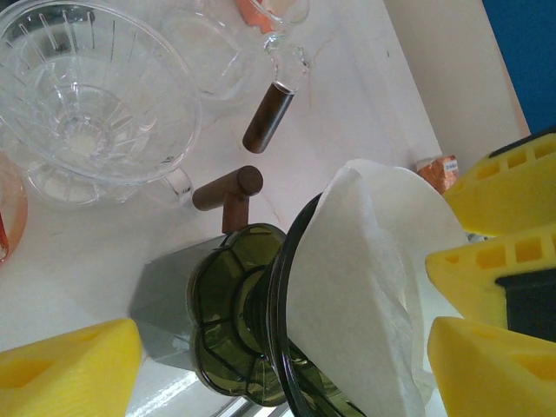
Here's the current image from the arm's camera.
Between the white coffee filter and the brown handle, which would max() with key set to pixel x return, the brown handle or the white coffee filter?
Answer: The white coffee filter.
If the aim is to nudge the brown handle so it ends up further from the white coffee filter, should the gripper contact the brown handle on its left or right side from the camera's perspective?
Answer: Right.
